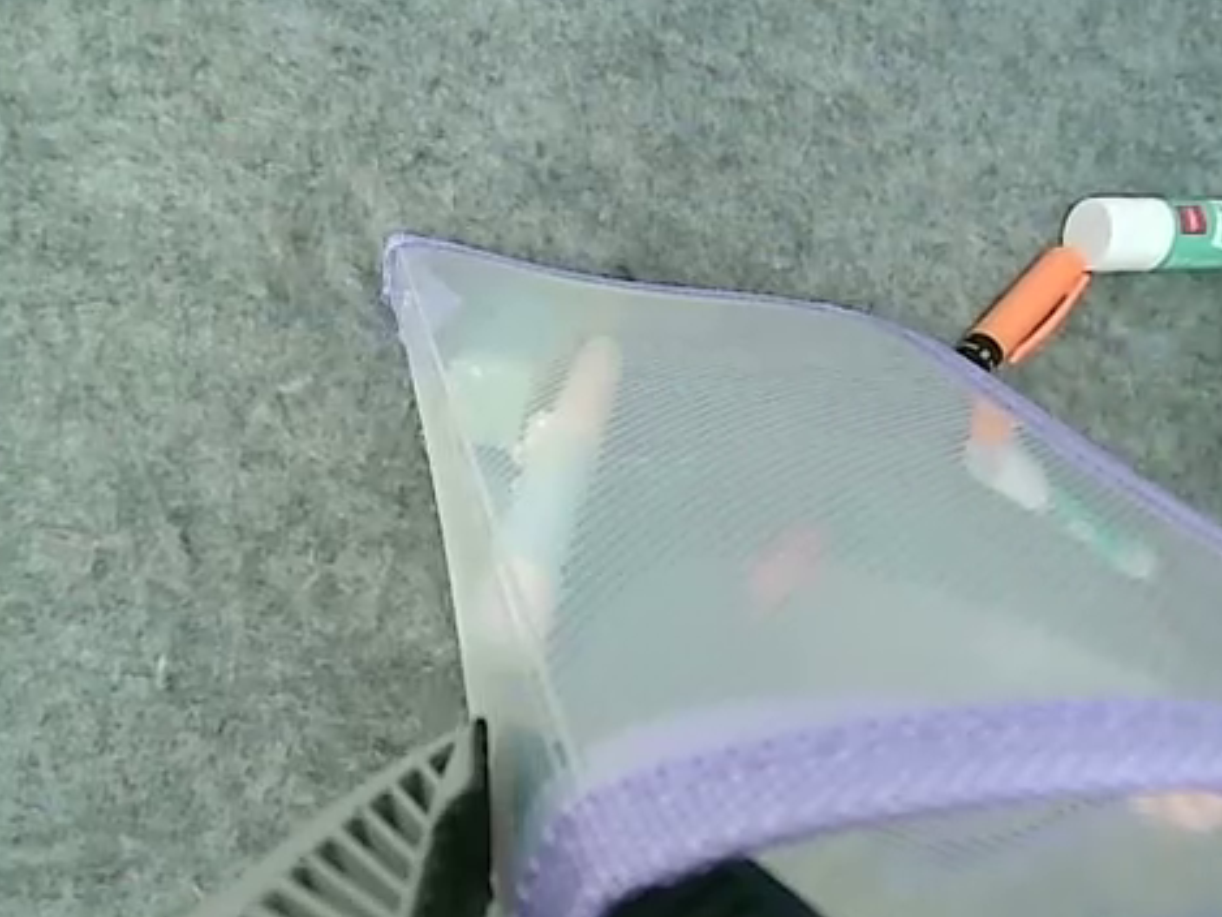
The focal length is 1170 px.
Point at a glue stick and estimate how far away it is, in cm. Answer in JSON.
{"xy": [1126, 233], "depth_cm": 32.1}
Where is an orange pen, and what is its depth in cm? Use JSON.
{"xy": [1035, 306], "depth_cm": 32.0}
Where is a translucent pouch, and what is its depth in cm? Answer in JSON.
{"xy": [681, 501], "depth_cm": 17.8}
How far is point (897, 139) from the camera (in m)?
0.324
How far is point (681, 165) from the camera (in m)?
0.303
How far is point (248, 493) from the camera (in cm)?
26.3
